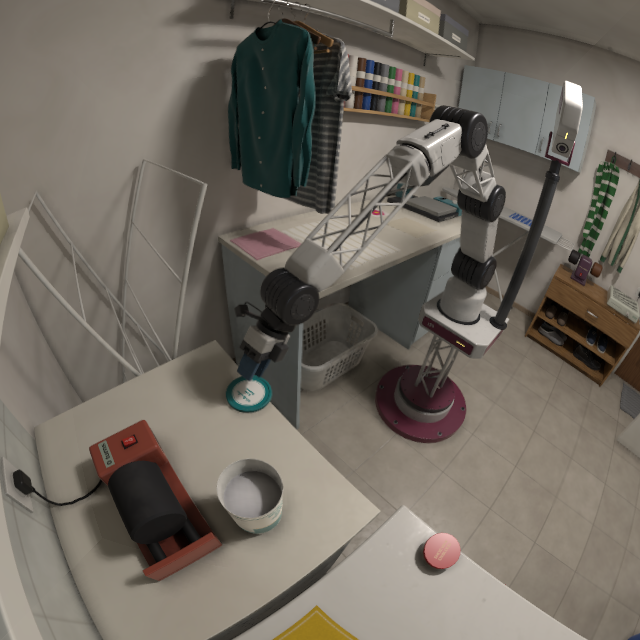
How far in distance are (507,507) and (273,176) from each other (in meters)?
1.86

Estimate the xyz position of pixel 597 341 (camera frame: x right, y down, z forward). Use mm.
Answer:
(2315, 179, 1989)

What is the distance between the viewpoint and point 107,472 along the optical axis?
17.81 inches

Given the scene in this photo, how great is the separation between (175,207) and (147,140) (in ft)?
1.05

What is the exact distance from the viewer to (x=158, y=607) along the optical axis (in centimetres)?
33.8

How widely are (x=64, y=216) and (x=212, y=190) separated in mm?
648

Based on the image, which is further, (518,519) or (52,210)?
(518,519)

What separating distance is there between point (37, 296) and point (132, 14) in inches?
44.52

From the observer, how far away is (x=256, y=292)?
4.441 feet

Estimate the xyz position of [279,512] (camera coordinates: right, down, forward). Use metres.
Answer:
(-0.067, 0.318, 0.466)

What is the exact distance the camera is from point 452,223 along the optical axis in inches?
72.11

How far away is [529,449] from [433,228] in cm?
143.4

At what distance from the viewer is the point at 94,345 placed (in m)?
1.23

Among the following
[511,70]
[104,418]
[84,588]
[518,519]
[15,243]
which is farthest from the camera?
[511,70]

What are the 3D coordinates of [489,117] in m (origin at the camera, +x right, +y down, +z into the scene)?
(1.332, -1.592, 1.944)

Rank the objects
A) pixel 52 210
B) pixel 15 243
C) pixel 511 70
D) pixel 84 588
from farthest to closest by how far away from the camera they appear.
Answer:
pixel 511 70, pixel 52 210, pixel 84 588, pixel 15 243

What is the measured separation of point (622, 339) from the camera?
166.0 centimetres

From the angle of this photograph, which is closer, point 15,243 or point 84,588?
point 15,243

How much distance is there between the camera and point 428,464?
1.49 metres

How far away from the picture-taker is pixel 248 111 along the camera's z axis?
1018mm

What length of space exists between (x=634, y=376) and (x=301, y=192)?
311.7 centimetres

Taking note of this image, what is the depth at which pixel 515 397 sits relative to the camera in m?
1.85

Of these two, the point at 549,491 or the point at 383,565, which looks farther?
the point at 549,491
